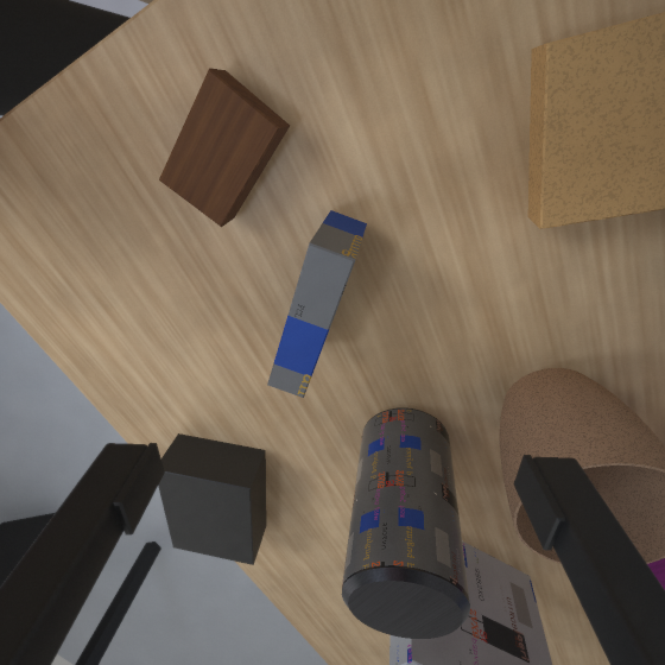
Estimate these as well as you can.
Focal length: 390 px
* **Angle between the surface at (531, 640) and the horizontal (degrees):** 90
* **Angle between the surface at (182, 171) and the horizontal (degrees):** 0
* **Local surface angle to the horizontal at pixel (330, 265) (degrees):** 0
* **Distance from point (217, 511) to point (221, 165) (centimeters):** 27.0
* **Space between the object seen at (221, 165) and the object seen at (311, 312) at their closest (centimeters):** 4.3
